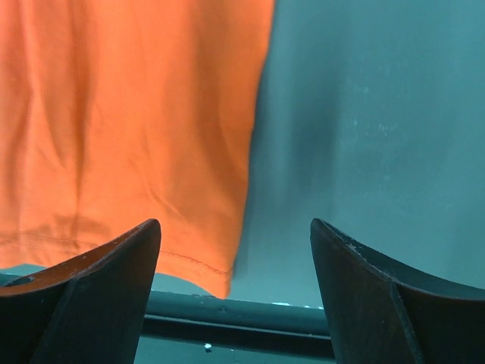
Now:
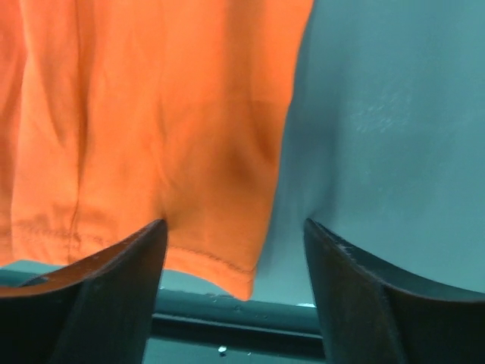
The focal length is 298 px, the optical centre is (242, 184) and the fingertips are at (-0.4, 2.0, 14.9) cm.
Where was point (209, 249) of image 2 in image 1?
[190, 253]
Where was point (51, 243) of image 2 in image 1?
[53, 249]
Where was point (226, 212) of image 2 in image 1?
[203, 221]
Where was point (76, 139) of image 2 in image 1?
[74, 160]
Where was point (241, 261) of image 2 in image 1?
[218, 263]
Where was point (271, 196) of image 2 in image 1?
[242, 205]
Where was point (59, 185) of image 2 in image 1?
[60, 199]
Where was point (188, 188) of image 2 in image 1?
[169, 201]
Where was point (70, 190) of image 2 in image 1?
[70, 203]
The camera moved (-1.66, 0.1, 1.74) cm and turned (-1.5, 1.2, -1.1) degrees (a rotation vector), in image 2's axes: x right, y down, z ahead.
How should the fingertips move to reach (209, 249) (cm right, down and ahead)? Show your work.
Same point in image 1: (190, 253)
Lens distortion: small
With the camera's turn undone = (190, 253) rotated by (1.5, -1.2, 1.1) degrees = (183, 244)
Parallax in x = 183 − 209 = -26 px
Pixels from centre = 183 − 242 = -59 px
Depth = (focal length × move right − pixels from centre × move ahead) / parallax = (298 × (-1.66) − (-59) × 1.74) / (-26) = (-494.68 − (-102.66)) / (-26) = -392.02 / (-26) = 15.1 cm
Right of the camera = (x − centre x) × depth / focal length = (209 − 242) × 15.1 / 298 = -1.7 cm
Down from the camera = (y − centre y) × depth / focal length = (249 − 184) × 15.1 / 298 = 3.3 cm
Offset = (right, down, depth) − fingertips = (-1.7, 3.3, 15.1) − (-0.4, 2.0, 14.9) = (-1.3, 1.3, 0.2) cm
Between the fingers? yes
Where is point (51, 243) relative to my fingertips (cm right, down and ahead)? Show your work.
Same point in image 1: (53, 249)
Lens distortion: small
With the camera's turn undone = (53, 249) rotated by (1.5, -1.2, 1.1) degrees = (44, 238)
Parallax in x = 44 − 51 = -7 px, too small to triangulate
Depth ≈ 15.6 cm
Right of the camera ≈ -10.2 cm
Down from the camera ≈ 3.1 cm
Offset = (right, down, depth) − fingertips = (-10.2, 3.1, 15.6) − (-0.4, 2.0, 14.9) = (-9.8, 1.1, 0.7) cm
Between the fingers? no
